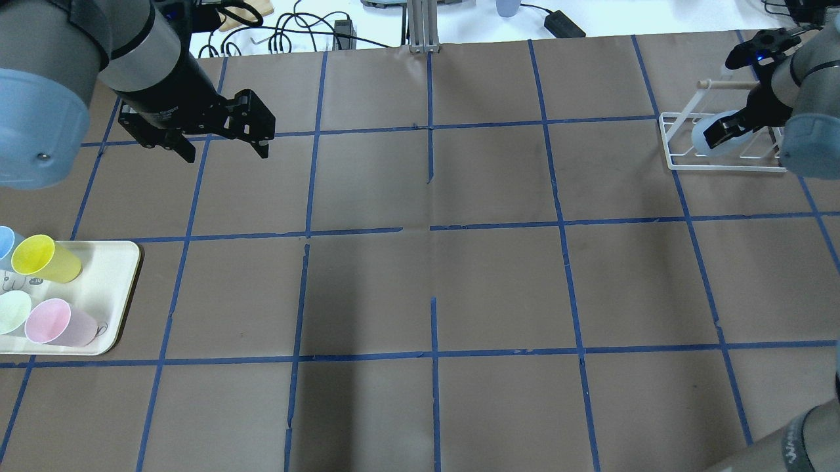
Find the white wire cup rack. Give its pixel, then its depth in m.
(705, 86), 0.778 m
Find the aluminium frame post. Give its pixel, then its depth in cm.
(423, 18), 97.7 cm
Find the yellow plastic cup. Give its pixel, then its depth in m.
(39, 256), 0.858 m
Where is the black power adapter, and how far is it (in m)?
(557, 23), 1.164 m
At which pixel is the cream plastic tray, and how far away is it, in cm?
(104, 284), 86.9 cm
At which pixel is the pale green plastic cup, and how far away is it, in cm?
(16, 307), 81.0 cm
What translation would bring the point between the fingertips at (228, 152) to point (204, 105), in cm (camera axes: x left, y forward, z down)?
-2.8, -12.0, -2.4
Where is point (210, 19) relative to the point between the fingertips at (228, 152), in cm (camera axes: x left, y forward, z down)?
-3.0, -11.3, -11.1
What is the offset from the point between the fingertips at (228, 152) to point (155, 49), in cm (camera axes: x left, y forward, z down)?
-2.3, -19.3, -4.8
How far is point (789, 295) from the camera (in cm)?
80.0
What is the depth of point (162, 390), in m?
0.787
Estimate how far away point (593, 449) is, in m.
0.713
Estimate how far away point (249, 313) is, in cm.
83.4
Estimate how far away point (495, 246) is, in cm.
86.1
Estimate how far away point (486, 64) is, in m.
1.043
